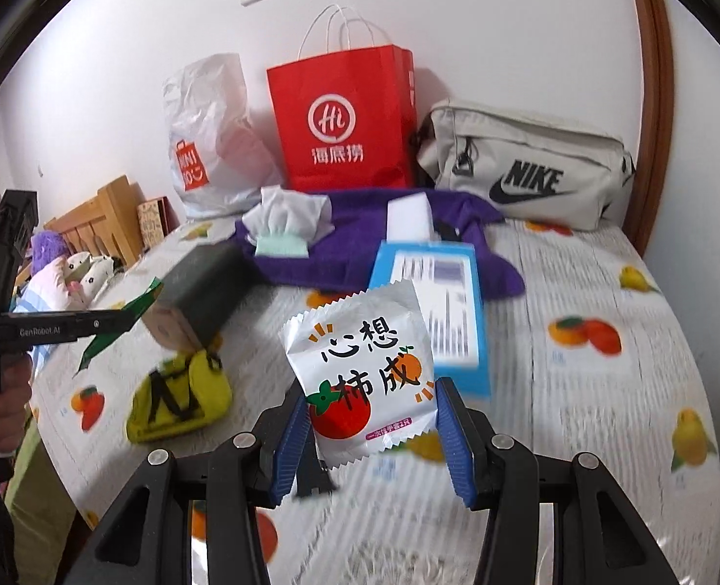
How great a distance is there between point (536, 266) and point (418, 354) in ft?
0.959

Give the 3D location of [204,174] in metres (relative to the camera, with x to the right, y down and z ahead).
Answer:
(-0.289, -0.221, 0.473)

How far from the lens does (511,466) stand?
5.9cm

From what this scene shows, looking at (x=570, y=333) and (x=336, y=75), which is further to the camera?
(x=336, y=75)

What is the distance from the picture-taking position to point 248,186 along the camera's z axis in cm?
51.4

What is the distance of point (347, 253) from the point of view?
370 millimetres

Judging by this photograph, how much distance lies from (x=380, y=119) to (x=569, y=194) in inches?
12.28

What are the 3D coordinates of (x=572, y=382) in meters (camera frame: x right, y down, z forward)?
(0.175, 0.072, 0.194)

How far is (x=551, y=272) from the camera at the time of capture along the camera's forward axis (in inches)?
12.20

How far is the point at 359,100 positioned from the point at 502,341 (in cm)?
39.9

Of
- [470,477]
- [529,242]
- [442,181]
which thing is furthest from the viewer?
[442,181]

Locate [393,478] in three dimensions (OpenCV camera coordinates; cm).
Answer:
(2.0, 11.9, 16.5)

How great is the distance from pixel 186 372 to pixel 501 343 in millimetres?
283

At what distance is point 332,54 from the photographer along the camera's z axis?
1.191 feet

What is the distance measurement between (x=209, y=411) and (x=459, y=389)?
0.178 meters

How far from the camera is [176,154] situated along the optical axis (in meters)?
0.473

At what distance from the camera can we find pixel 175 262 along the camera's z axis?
1.453ft

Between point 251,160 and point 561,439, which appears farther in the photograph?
point 251,160

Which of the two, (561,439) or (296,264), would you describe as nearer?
(561,439)

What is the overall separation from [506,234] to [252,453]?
41.9cm

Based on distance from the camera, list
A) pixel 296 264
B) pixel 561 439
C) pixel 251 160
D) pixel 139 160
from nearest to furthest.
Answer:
pixel 561 439 < pixel 296 264 < pixel 251 160 < pixel 139 160

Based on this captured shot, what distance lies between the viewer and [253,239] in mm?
387

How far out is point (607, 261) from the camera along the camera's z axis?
1.038 ft
